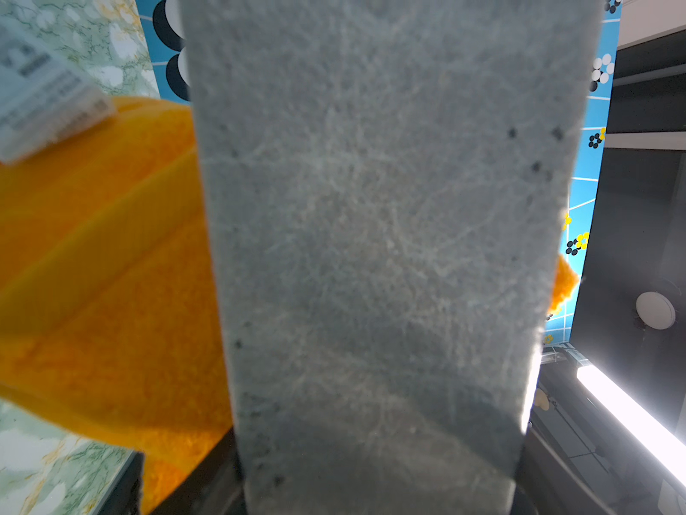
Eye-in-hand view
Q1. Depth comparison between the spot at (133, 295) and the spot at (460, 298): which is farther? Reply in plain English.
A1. The spot at (133, 295), it's more distant.

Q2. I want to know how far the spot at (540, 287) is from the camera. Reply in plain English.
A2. Looks like 2.1 in.

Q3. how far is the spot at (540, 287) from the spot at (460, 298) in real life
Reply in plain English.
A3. About 0.6 in apart.

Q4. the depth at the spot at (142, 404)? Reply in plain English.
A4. Estimated at 3.2 in.

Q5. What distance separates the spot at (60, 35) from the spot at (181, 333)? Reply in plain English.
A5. Just about 18.4 in.

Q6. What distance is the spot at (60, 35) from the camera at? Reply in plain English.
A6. Looks like 14.0 in.

